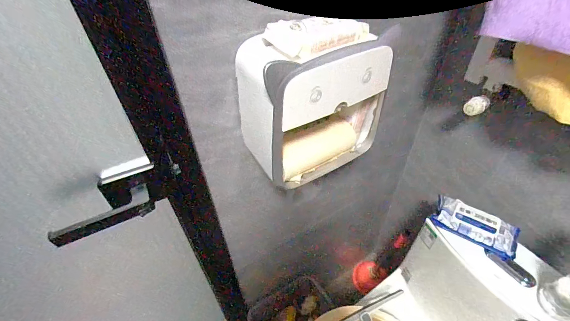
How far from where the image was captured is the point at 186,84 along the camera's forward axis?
414mm

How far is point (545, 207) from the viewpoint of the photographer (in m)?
0.696

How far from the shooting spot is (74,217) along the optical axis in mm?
391

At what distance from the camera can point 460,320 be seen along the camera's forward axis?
0.824 metres

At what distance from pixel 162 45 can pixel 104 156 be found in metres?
0.185

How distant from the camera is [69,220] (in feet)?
1.264

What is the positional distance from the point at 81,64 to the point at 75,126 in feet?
0.251

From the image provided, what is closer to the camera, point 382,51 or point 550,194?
point 382,51

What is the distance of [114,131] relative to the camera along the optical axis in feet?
1.383

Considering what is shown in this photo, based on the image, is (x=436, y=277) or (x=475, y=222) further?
(x=436, y=277)

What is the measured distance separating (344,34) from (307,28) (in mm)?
51

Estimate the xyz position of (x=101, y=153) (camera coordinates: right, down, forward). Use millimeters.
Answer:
(-265, -10, 407)

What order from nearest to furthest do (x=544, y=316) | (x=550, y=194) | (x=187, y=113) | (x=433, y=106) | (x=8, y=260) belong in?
(x=8, y=260) < (x=187, y=113) < (x=544, y=316) < (x=550, y=194) < (x=433, y=106)

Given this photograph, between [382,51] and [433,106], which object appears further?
[433,106]

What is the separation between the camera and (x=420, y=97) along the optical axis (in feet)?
2.851

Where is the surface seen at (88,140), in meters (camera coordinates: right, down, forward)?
(-0.262, -0.027, 0.377)

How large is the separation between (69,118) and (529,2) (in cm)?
63.0

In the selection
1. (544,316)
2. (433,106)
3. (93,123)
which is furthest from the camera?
(433,106)

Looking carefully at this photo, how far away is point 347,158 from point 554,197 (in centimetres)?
55.2

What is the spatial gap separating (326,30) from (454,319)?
90.1cm

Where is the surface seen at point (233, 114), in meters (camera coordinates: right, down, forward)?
(-0.091, -0.080, 0.495)

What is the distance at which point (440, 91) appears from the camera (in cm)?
82.7

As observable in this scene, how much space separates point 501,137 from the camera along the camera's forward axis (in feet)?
2.458
